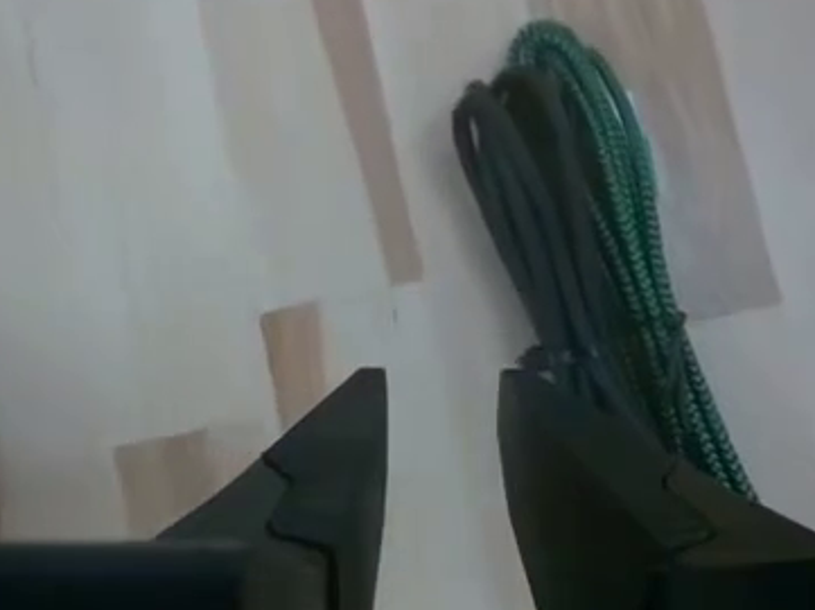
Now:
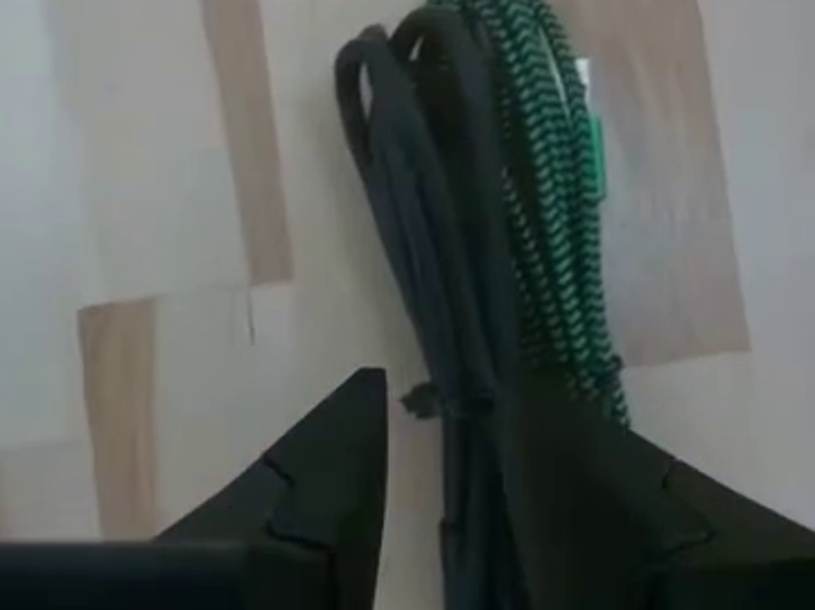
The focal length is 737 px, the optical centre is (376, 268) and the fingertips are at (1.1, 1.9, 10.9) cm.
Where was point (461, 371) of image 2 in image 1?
[567, 330]
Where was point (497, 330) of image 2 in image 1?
[591, 298]
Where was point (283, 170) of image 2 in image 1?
[407, 196]
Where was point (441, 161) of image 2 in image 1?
[541, 180]
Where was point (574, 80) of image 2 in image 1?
[626, 108]
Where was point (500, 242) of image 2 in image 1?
[586, 234]
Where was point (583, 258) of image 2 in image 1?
[648, 239]
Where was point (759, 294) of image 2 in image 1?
[786, 259]
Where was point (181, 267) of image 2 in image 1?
[334, 277]
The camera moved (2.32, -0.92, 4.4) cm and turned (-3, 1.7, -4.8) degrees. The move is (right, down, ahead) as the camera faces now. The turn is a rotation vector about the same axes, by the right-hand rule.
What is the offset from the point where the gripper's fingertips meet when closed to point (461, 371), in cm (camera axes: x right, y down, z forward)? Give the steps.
Match in image 1: (567, 330)
Lens distortion: small
Without the rotation = (567, 330) rotated by (3, -1.7, 4.8) degrees = (539, 306)
Shift in x = 539 - 461 = 78 px
Pixels from centre = 539 - 376 = 163 px
Depth = (focal length * move right - pixels from centre * move ahead) / shift = (737 * 2.32 - 163 * 4.4) / 78 = (1709.84 - 717.2) / 78 = 992.64 / 78 = 12.7 cm
Right of the camera = (x - centre x) * depth / focal length = (461 - 376) * 12.7 / 737 = 1.5 cm
Down from the camera = (y - centre y) * depth / focal length = (371 - 268) * 12.7 / 737 = 1.8 cm
From the fingertips = (right, down, depth) - fingertips = (1.5, 1.8, 12.7) - (1.1, 1.9, 10.9) = (0.4, -0.1, 1.8) cm
Between the fingers? no
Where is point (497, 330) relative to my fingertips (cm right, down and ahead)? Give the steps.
Match in image 1: (591, 298)
Lens distortion: small
Without the rotation = (591, 298) rotated by (3, -1.7, 4.8) degrees = (566, 276)
Shift in x = 566 - 497 = 69 px
Pixels from centre = 566 - 376 = 190 px
Depth = (focal length * move right - pixels from centre * move ahead) / shift = (737 * 2.32 - 190 * 4.4) / 69 = (1709.84 - 836) / 69 = 873.84 / 69 = 12.7 cm
Right of the camera = (x - centre x) * depth / focal length = (497 - 376) * 12.7 / 737 = 2.1 cm
Down from the camera = (y - centre y) * depth / focal length = (330 - 268) * 12.7 / 737 = 1.1 cm
From the fingertips = (right, down, depth) - fingertips = (2.1, 1.1, 12.7) - (1.1, 1.9, 10.9) = (1.0, -0.8, 1.8) cm
Between the fingers? no
